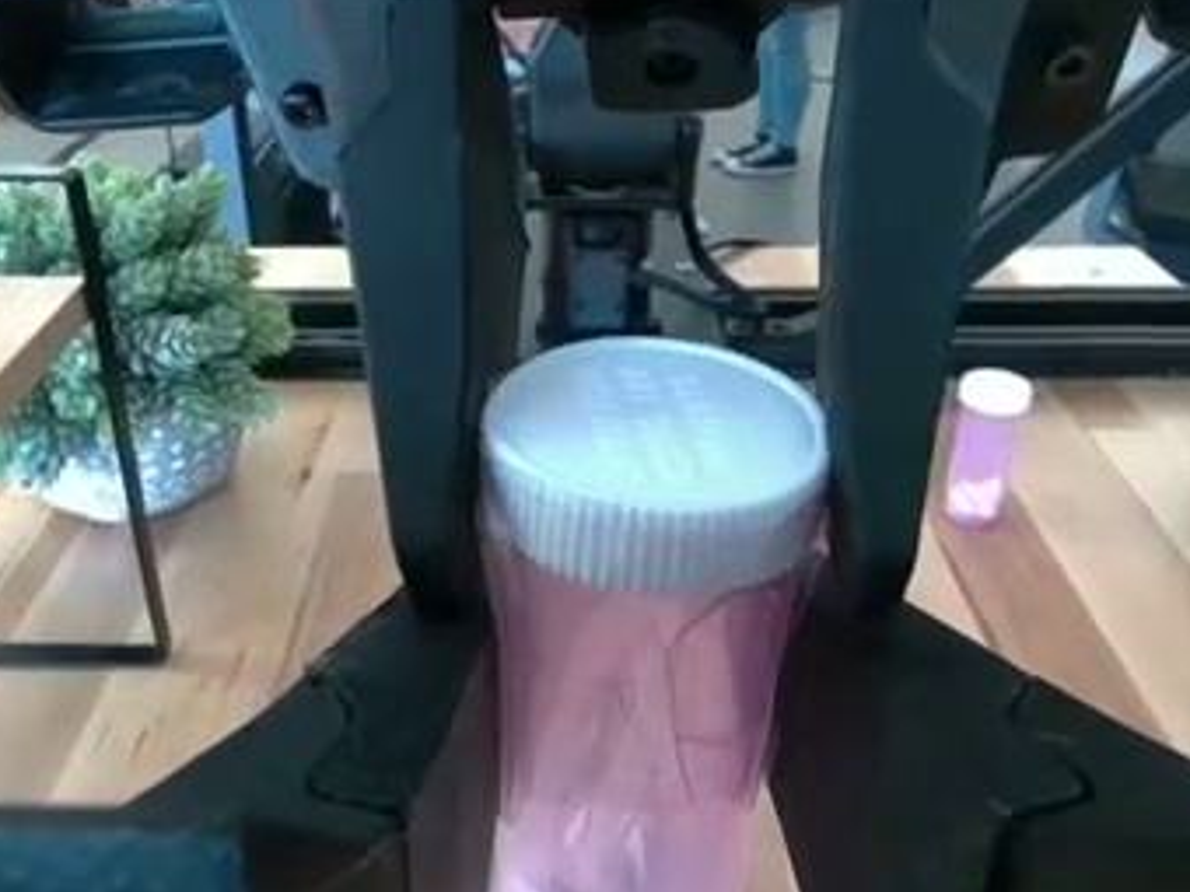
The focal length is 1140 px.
Q1. If the camera's view of one object were obstructed by the other after lining them up, which would be doing the obstructing, the pink bottle seen at 992,393 or the white cap seen at 656,456?
A1. the white cap

Q2. Would an on-camera flash light the pink bottle seen at 992,393 more strongly than the white cap seen at 656,456?
A2. no

Q3. Suppose the white cap seen at 656,456 is rotated so it points at the pink bottle seen at 992,393. Does it then point right or left in the camera's view?
A3. right

Q4. Turn the photo upside down with a half-turn. Is the white cap seen at 656,456 then to the right or left of the pink bottle seen at 992,393?
A4. right

